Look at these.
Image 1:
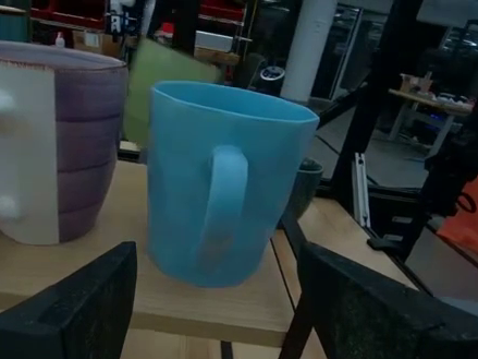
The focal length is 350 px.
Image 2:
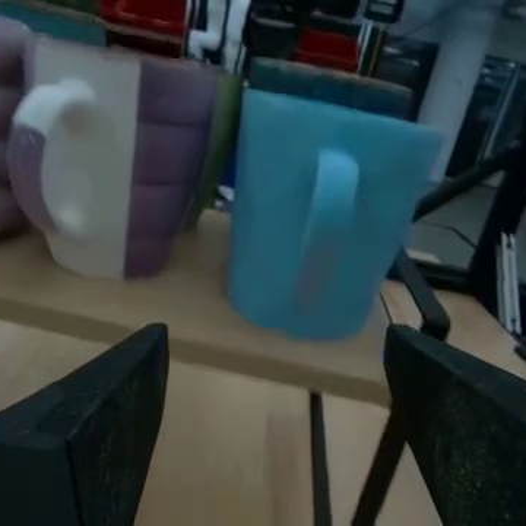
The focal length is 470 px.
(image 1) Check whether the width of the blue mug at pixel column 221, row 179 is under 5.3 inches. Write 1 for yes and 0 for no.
1

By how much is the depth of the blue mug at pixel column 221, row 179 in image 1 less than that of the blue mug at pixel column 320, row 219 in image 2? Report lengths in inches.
1.0 inches

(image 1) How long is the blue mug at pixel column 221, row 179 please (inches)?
4.9 inches

